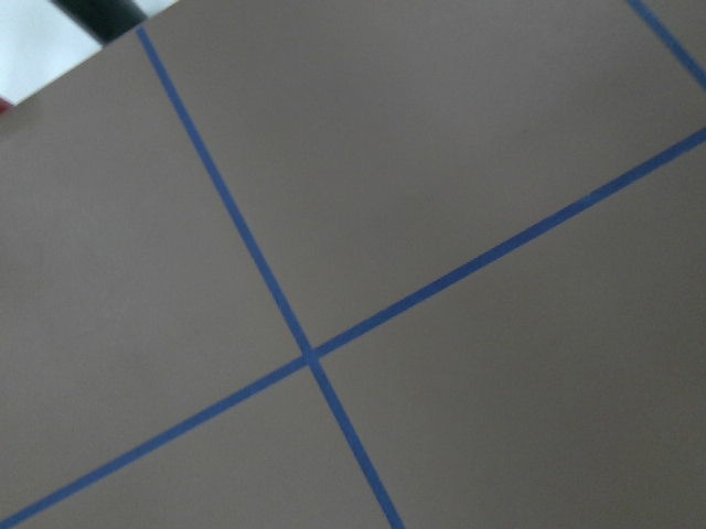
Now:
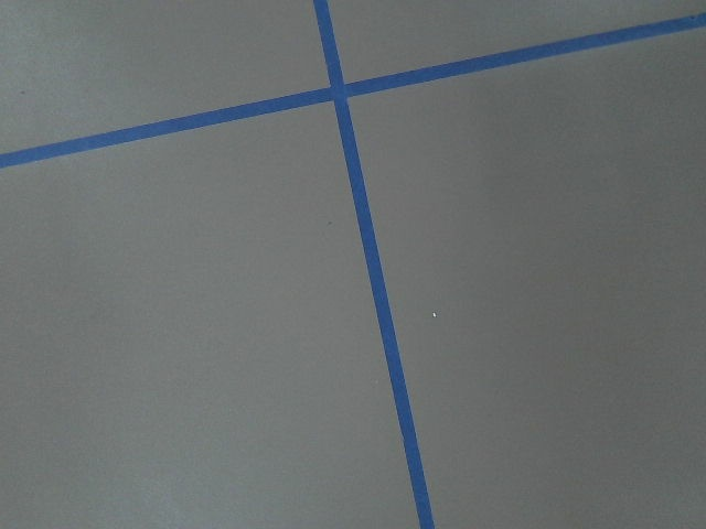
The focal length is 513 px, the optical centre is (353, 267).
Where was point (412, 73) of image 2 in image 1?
[364, 322]
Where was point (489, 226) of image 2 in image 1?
[472, 435]
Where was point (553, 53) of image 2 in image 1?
[475, 268]
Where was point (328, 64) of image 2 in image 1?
[296, 336]
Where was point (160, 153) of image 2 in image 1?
[187, 450]
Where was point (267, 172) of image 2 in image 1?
[273, 441]
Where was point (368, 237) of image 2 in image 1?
[371, 475]
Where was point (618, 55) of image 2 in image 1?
[531, 252]
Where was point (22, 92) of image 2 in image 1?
[76, 430]
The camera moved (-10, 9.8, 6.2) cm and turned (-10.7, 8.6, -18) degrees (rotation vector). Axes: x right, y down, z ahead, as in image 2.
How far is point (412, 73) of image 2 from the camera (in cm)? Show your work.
In image 1: (364, 322)
Lens distortion: small
Without the rotation = (364, 322) rotated by (10.7, -8.6, 18) degrees = (285, 216)
Shift in y = 216 - 73 = 143 px
Pixels from centre = 216 - 267 = -51 px
Depth = (focal length * move down - pixels from centre * move ahead) / shift = (513 * 9.8 - (-51) * 6.2) / 143 = (5027.4 - (-316.2)) / 143 = 5343.6 / 143 = 37.4 cm
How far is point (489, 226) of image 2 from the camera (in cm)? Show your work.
In image 1: (472, 435)
Lens distortion: small
Without the rotation = (472, 435) rotated by (10.7, -8.6, 18) degrees = (351, 348)
Shift in x = 351 - 489 = -138 px
Pixels from centre = 351 - 353 = -2 px
Depth = (focal length * move right - pixels from centre * move ahead) / shift = (513 * (-10) - (-2) * 6.2) / (-138) = (-5130 - (-12.4)) / (-138) = -5117.6 / (-138) = 37.1 cm
